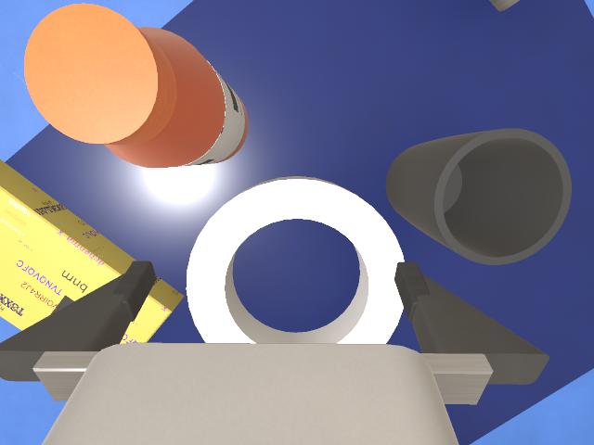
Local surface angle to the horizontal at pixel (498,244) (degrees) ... 90°
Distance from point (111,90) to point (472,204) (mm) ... 167 millimeters
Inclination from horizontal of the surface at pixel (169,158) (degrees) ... 68°
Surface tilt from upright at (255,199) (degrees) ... 90°
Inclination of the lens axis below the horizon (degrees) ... 79°
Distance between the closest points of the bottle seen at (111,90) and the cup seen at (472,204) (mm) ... 79 millimeters
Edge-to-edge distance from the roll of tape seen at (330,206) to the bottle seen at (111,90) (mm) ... 19 millimeters
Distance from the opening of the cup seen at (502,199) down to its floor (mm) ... 69 millimeters
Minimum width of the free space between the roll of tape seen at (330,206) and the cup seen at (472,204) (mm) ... 9 millimeters
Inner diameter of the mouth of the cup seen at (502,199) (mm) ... 43 millimeters
